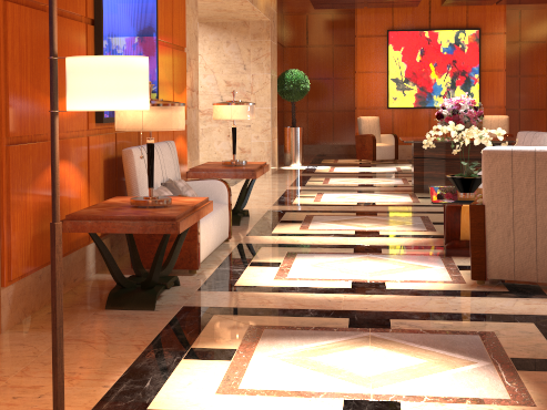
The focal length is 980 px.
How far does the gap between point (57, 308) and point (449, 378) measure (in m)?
1.94

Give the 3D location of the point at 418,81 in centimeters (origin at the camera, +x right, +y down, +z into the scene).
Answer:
(318, -272, 2174)

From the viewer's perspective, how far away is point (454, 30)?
21565 mm

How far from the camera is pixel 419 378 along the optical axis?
4.61 m

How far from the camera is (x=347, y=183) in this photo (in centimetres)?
1558

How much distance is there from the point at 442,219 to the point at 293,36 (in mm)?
14123

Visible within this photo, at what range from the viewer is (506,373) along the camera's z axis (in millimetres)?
4696

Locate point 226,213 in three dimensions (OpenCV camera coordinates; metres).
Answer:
(-0.41, 0.07, 8.66)

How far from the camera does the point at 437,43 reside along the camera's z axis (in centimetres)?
2163

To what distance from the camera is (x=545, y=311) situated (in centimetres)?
607

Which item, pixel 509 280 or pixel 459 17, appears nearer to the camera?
pixel 509 280

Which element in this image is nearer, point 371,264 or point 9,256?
point 9,256

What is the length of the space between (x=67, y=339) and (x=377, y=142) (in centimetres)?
1668

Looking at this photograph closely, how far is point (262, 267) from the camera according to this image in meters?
7.63

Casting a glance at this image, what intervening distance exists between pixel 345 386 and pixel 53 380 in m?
1.42

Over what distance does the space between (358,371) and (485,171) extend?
8.07 ft

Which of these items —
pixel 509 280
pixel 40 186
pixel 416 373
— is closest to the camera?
pixel 416 373

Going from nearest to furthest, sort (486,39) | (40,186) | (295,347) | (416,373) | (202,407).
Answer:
(202,407) → (416,373) → (295,347) → (40,186) → (486,39)

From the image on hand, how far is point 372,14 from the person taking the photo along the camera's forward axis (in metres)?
21.7

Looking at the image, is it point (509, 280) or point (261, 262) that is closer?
point (509, 280)

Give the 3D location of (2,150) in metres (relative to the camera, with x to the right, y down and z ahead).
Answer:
(-1.49, -0.30, 5.31)

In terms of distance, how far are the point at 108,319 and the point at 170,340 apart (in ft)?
2.14

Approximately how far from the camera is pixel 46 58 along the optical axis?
234 inches
